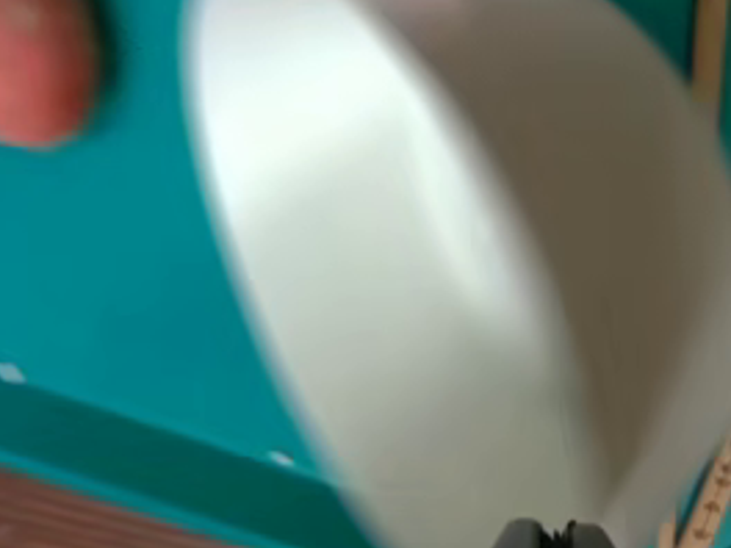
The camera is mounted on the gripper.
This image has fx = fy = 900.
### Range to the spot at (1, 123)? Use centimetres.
20.8 centimetres.

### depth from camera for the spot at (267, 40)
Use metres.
0.180 metres.

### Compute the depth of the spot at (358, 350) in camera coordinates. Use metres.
0.199 metres.

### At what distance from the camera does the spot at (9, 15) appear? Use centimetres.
20.0 centimetres.

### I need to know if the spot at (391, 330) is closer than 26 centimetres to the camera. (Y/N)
Y.

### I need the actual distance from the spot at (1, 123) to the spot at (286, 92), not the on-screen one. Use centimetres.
6.5 centimetres.

